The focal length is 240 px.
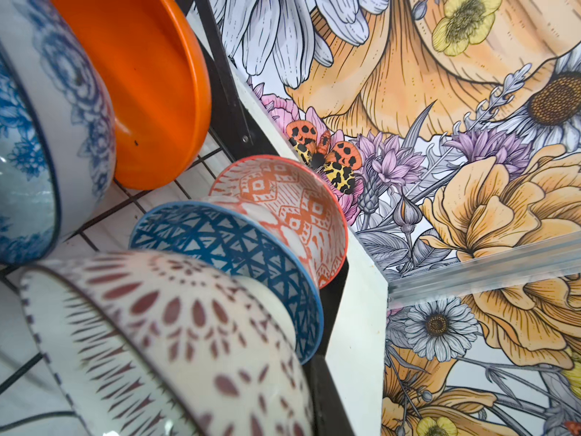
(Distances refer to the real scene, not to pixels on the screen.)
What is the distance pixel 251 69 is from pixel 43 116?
36.5cm

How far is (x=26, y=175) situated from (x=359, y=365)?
351 millimetres

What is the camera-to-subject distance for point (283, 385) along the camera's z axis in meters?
0.058

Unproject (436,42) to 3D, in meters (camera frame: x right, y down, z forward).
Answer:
(0.175, -0.195, 0.298)

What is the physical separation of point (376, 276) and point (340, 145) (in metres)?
0.230

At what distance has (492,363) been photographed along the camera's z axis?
0.332 m

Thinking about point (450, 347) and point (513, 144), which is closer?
point (513, 144)

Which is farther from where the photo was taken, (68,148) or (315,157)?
(315,157)

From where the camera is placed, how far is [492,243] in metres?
0.405

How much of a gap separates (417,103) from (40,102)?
37.8cm

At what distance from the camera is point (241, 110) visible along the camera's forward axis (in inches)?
8.49

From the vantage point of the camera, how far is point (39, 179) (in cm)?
7.9

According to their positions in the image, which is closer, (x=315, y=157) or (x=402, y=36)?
(x=402, y=36)

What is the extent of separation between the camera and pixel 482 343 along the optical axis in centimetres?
35.6

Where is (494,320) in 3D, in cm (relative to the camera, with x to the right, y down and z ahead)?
(32.4, 15.1, 36.9)

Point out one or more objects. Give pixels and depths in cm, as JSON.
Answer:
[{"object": "dark lattice", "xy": [19, 376], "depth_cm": 11.6}]

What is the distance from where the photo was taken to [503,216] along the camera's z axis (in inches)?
14.75

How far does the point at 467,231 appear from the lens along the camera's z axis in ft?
1.339
